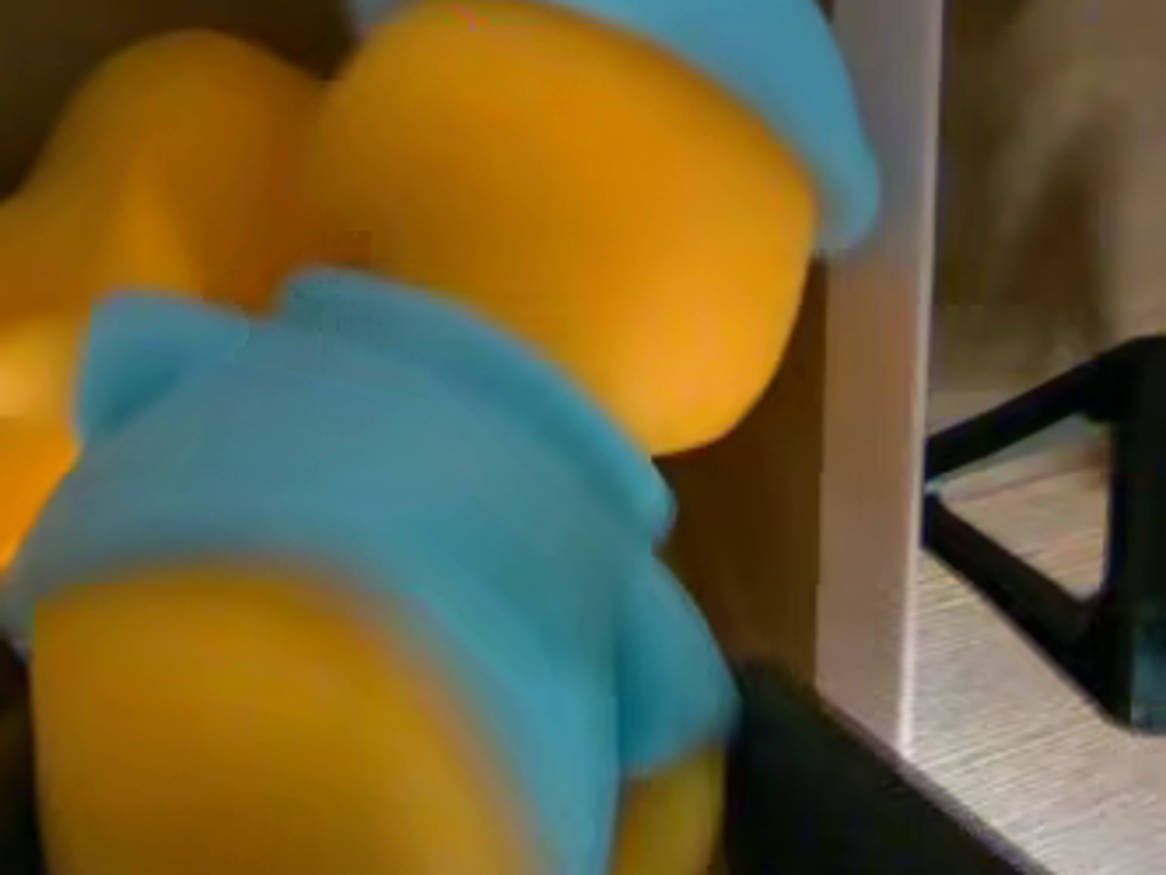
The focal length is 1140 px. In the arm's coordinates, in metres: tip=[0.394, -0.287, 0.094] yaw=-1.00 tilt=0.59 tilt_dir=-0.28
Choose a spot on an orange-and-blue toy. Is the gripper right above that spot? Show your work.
Orange-and-blue toy: pixel (498, 390)
Where the gripper would land: (419, 723)
Error right in the picture ≈ 0.001 m
Error up in the picture ≈ 0.029 m
Picture right, in the arm's axes = (cos(yaw), sin(yaw)) = (cos(-1.00), sin(-1.00)) = (0.540, -0.841)
Picture up, in the arm's axes = (-sin(yaw), cos(yaw)) = (0.841, 0.540)
Move = error right · picture right + error up · picture up = 0.001 · (0.540, -0.841) + 0.029 · (0.841, 0.540) = (0.025, 0.015) m
New position = tip + move = (0.394, -0.287) + (0.025, 0.015) = (0.419, -0.272) m
Length of the move = √(0.025² + 0.015²) = 0.029 m
Lined up (within 0.02 m)? 0.029 ≥ 0.02, so no
